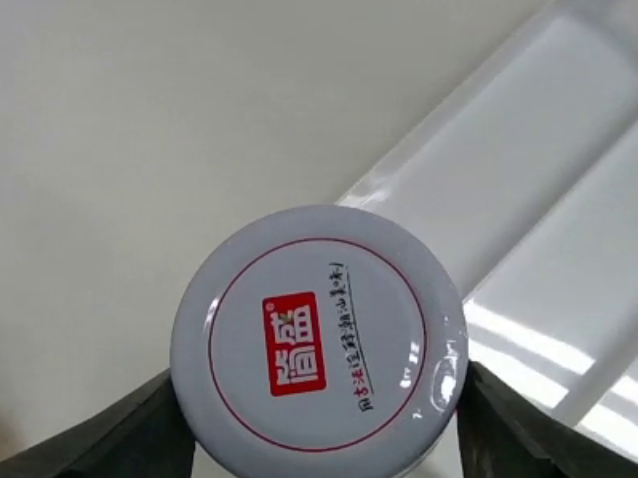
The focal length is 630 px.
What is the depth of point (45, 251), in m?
0.34
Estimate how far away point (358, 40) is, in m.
0.37
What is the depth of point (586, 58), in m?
0.37
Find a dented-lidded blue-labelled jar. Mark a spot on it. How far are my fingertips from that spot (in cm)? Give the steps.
Where the fingertips would meet: pixel (327, 377), depth: about 14.9 cm
Dented-lidded blue-labelled jar: pixel (320, 346), depth: about 12.5 cm
Forward = object depth - fingertip depth = 12.5 - 14.9 = -2.4 cm
Right of the fingertips: about -0.1 cm
Down from the fingertips: about -0.9 cm
Total distance = sqrt(forward^2 + right^2 + down^2) = sqrt((-2.4)^2 + (-0.1)^2 + (-0.9)^2) = 2.6 cm
